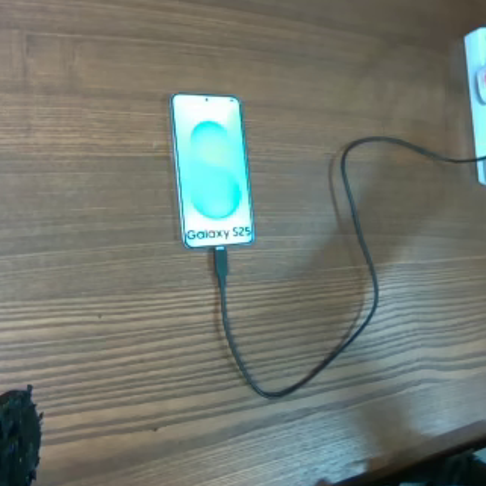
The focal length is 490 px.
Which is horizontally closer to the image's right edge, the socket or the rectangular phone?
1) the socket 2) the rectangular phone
1
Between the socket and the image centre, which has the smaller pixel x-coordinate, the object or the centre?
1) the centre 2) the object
1
